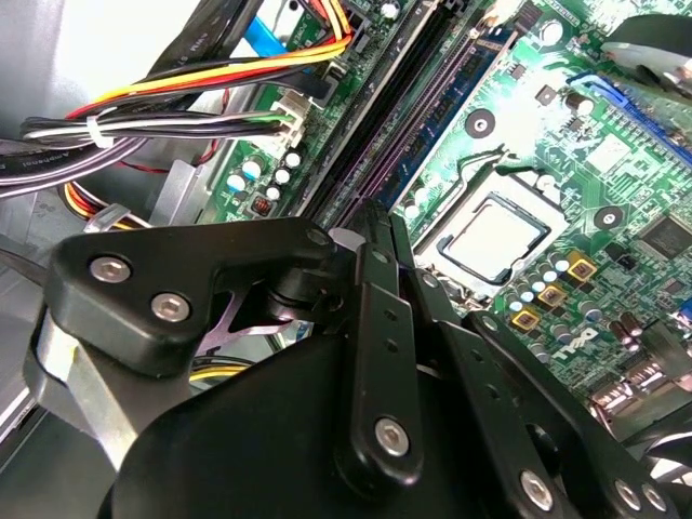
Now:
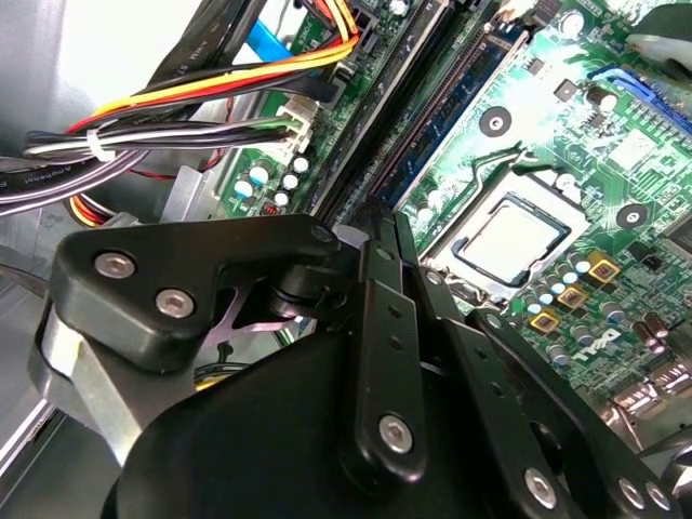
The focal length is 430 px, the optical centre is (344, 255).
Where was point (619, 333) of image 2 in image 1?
[596, 332]
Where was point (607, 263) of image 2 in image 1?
[584, 262]
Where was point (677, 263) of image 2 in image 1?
[650, 264]
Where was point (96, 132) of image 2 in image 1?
[96, 118]
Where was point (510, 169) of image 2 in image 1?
[494, 169]
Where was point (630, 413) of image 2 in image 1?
[607, 411]
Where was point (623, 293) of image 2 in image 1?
[600, 293]
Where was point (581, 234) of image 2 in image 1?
[560, 234]
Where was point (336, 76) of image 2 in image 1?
[329, 74]
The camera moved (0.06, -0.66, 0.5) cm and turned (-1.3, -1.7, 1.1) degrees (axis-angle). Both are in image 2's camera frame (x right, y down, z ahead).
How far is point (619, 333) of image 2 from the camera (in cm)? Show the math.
In image 1: (596, 332)
Lens distortion: small
With the camera's turn undone = (596, 332) rotated by (1.3, 1.7, -1.1) degrees = (614, 318)
Shift in y = 318 - 333 = -15 px
Pixels from centre = 318 - 255 = 63 px
Depth = (focal length × move down - pixels from centre × move ahead) / shift = (430 × (-0.66) - 63 × 0.5) / (-15) = (-283.8 - 31.5) / (-15) = -315.3 / (-15) = 21.0 cm
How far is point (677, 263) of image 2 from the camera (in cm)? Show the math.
In image 1: (650, 264)
Lens distortion: small
With the camera's turn undone = (650, 264) rotated by (1.3, 1.7, -1.1) degrees = (670, 248)
Shift in y = 248 - 263 = -15 px
Pixels from centre = 248 - 255 = -7 px
Depth = (focal length × move down - pixels from centre × move ahead) / shift = (430 × (-0.66) - (-7) × 0.5) / (-15) = (-283.8 - (-3.5)) / (-15) = -280.3 / (-15) = 18.7 cm
